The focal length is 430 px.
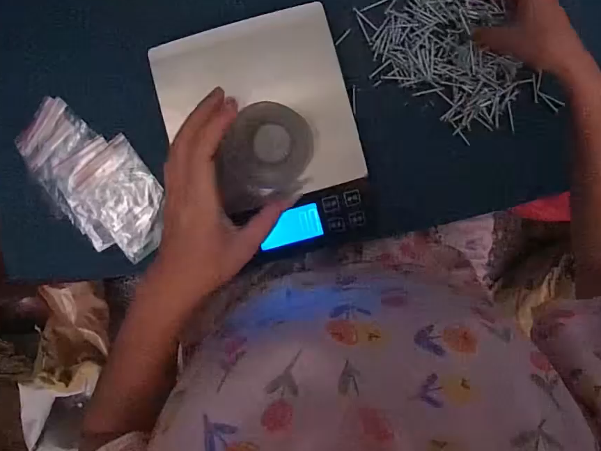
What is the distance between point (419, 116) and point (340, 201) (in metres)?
0.111

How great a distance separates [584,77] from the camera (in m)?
0.277

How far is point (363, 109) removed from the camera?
1.288 feet

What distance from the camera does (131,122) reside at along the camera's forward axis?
1.230 feet

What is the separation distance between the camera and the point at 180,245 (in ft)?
0.984

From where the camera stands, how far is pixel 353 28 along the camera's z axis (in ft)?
1.198

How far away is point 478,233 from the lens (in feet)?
1.587

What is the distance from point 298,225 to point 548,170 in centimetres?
28.1

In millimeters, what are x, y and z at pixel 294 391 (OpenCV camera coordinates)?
(-4, 98, 239)

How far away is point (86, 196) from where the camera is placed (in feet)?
1.280

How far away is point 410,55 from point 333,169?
134 millimetres

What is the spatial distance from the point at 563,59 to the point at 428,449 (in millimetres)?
305

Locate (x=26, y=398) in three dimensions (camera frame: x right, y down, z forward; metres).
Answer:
(-0.433, 0.296, 0.545)

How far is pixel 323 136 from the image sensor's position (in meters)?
0.348

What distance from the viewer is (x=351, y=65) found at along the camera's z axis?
1.234 feet

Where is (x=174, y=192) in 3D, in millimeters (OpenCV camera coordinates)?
(-89, -21, 294)
